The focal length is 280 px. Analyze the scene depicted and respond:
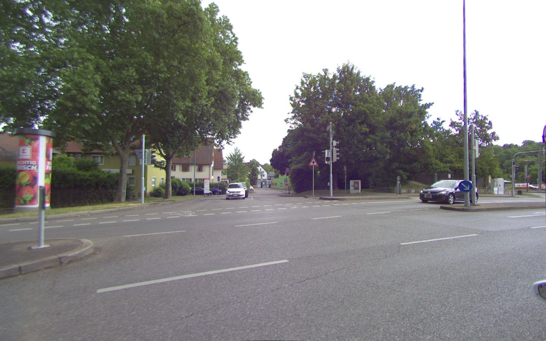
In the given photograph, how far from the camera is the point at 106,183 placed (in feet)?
97.3

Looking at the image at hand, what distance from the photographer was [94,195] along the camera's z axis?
95.0 feet

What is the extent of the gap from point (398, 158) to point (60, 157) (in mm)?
41015

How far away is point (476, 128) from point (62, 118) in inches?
1727

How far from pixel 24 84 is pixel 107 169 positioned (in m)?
20.7

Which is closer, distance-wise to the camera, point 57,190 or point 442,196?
point 442,196

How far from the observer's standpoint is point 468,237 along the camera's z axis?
275 inches

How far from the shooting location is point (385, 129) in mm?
34191

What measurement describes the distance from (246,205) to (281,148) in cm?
4503

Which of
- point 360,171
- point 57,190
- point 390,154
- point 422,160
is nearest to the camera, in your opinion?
point 57,190

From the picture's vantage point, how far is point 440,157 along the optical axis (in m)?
32.7

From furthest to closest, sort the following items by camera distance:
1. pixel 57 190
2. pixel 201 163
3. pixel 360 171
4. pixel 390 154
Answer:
pixel 201 163 > pixel 360 171 > pixel 390 154 > pixel 57 190

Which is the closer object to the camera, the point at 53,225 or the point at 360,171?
the point at 53,225

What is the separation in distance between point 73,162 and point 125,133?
13.6 meters

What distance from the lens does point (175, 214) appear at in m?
10.6

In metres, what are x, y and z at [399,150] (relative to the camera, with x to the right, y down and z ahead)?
(14.14, -2.40, 31.88)

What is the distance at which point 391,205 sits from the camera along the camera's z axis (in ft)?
46.1

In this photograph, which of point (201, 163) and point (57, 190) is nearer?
point (57, 190)

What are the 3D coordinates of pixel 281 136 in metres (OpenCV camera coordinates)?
(1.42, -7.93, 63.51)

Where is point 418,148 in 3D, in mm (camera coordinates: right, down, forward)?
(16378, -2632, 32038)

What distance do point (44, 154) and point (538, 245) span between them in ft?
65.1

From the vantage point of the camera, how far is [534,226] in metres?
8.55

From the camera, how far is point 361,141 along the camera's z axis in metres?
31.4
